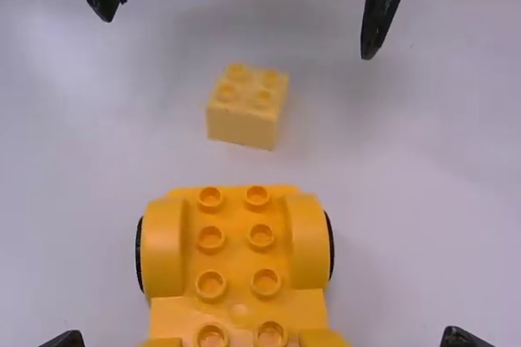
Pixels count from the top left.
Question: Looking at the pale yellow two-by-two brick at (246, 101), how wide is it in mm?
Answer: 33mm

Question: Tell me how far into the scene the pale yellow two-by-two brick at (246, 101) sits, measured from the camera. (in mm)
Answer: 159mm

